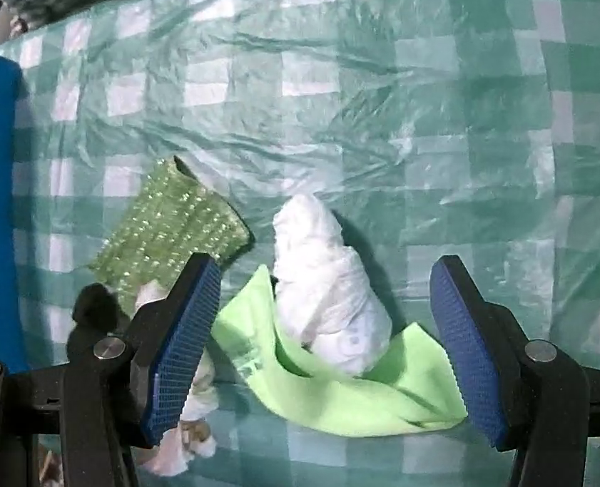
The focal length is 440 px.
For my depth test, please say which of the surface at [25, 269] and the surface at [145, 225] is the farther object. surface at [25, 269]
Distance to the surface at [268, 53] exceeds distance to the surface at [583, 168] by how much? Answer in cm. Number only. 5.6
Depth order question: does the surface at [92, 180] come after the surface at [514, 418] going away from the camera? Yes.
How far away does the surface at [349, 200] sit from the point where this was shot? Answer in cm. Number only. 24.3
Let me check the distance from the surface at [92, 180] to the surface at [25, 269]. Answer in cm. Number only. 11.6
